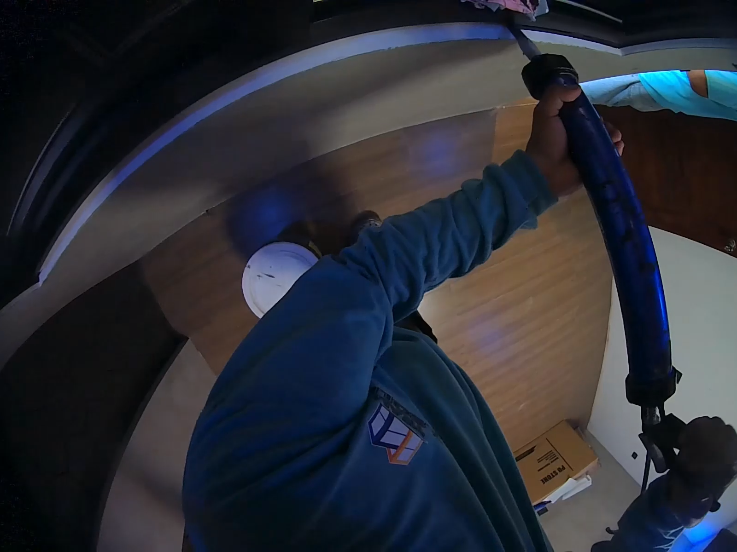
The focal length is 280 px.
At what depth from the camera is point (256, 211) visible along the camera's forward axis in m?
1.264

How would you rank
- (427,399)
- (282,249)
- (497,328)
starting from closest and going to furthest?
1. (427,399)
2. (282,249)
3. (497,328)

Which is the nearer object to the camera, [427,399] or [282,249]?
[427,399]

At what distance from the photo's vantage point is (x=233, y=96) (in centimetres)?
23.8

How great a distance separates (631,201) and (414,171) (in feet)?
3.677

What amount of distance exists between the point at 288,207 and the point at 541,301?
1.604 metres

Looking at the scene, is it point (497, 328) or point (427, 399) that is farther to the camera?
point (497, 328)

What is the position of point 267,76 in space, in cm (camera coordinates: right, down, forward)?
(-11.6, -21.1, 23.2)

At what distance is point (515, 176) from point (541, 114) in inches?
3.05

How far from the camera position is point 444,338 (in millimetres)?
1595

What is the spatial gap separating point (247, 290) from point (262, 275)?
7.6 cm

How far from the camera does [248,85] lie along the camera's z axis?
234mm

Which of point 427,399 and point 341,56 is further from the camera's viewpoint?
point 427,399

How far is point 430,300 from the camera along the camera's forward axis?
1465mm

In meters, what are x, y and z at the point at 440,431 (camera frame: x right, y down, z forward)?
(0.071, 0.163, 0.256)

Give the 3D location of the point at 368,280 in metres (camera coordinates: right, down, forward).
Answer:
(0.000, 0.004, 0.262)

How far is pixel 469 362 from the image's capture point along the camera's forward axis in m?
1.738

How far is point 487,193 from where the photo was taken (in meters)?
0.241

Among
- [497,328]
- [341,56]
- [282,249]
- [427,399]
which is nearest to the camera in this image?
[341,56]

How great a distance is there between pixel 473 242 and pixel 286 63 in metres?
0.276

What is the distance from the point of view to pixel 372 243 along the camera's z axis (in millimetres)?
278

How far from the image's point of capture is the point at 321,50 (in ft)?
0.746

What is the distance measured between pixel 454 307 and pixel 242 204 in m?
1.236
